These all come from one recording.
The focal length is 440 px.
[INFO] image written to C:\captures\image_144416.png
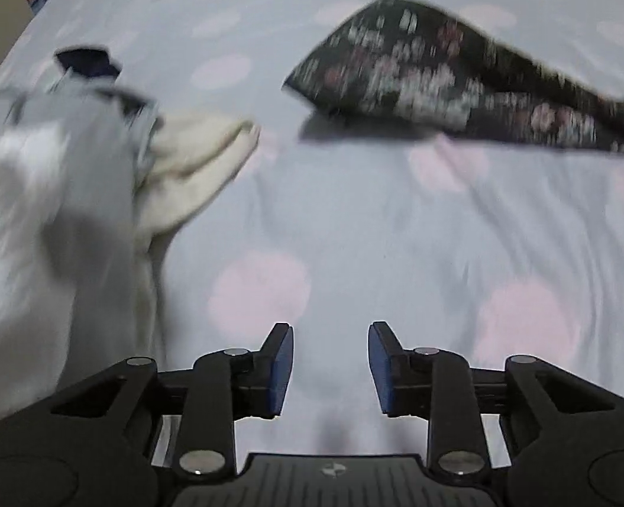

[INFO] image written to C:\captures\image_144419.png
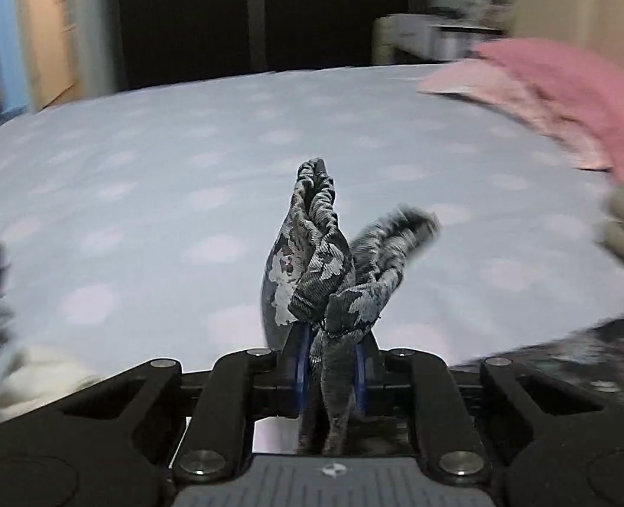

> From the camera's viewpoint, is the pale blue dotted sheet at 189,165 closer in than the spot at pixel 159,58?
Yep.
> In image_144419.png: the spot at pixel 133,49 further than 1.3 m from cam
Yep.
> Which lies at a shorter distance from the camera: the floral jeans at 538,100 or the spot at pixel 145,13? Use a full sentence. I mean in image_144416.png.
Of the floral jeans at 538,100 and the spot at pixel 145,13, the one in front from the camera's view is the floral jeans at 538,100.
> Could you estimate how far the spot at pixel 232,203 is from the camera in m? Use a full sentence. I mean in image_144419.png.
The camera sees the spot at pixel 232,203 at a depth of 0.678 m.
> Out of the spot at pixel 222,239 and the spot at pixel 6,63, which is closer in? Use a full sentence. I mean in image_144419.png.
Between the spot at pixel 222,239 and the spot at pixel 6,63, the one closer to the camera is the spot at pixel 222,239.
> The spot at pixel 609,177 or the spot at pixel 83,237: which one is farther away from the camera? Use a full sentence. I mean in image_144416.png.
For the spot at pixel 609,177 versus the spot at pixel 83,237, the deeper object is the spot at pixel 609,177.
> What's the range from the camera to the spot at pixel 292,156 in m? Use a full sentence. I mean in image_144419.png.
The distance from the camera to the spot at pixel 292,156 is 0.819 m.
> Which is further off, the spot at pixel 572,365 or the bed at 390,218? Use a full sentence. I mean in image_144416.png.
Of the spot at pixel 572,365 and the bed at 390,218, the one farther from the camera is the bed at 390,218.
